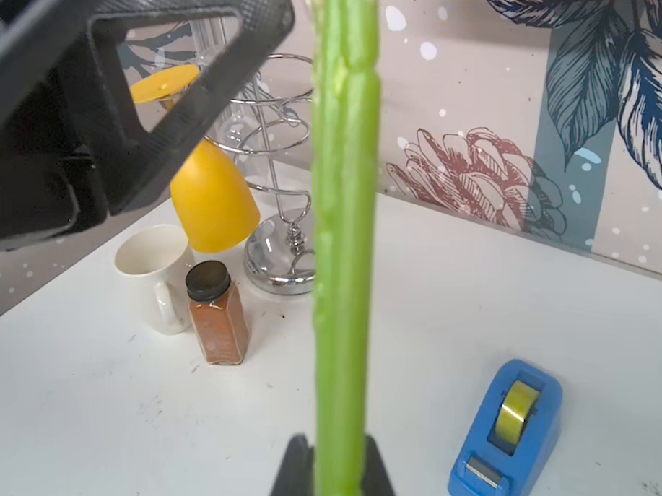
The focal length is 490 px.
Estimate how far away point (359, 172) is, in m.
0.06
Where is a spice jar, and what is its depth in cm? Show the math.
Location: (216, 310)
Opposite edges: (203, 261), (231, 364)
Size in the image = sqrt((231 - 203)**2 + (364 - 261)**2) = 107 px
True size ~ 11.2 cm
Distance from the camera = focal length * true size / size in the image = 490 * 11.2 / 107 = 51.3 cm
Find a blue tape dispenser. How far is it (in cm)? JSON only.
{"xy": [515, 427], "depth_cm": 38.7}
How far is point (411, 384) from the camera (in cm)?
48.7
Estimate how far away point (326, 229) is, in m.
0.07
